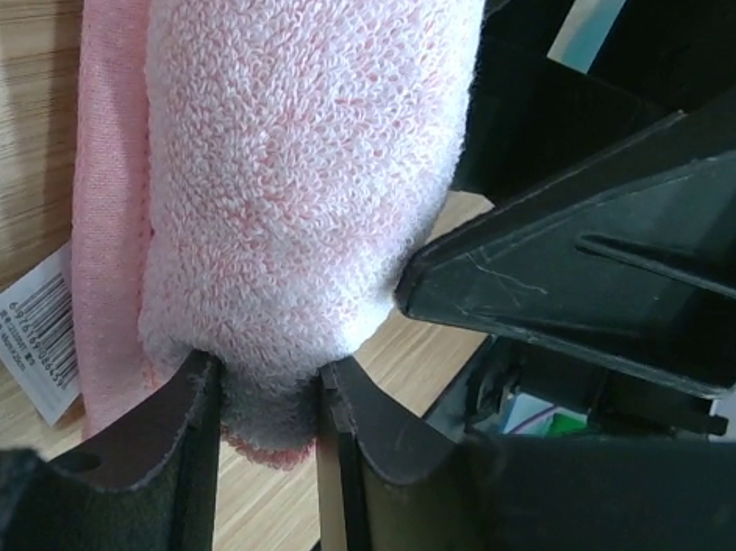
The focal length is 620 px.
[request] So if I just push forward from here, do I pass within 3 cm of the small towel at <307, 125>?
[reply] no
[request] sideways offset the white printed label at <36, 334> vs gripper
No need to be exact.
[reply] Estimate: 5 cm to the left.
